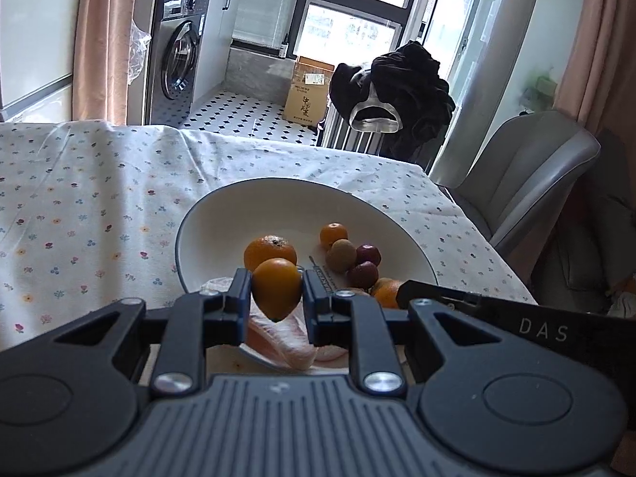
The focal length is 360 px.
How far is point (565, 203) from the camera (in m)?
0.983
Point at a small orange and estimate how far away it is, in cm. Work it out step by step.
Location: (270, 246)
Opposite edges: (244, 255), (293, 247)
Span in the image = sqrt((293 - 244)**2 + (255 - 247)**2) = 50 px
True span ~ 3.7 cm
Depth = focal length * true span / span in the image = 360 * 3.7 / 50 = 26.6 cm
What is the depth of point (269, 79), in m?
2.742
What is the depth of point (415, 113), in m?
1.103
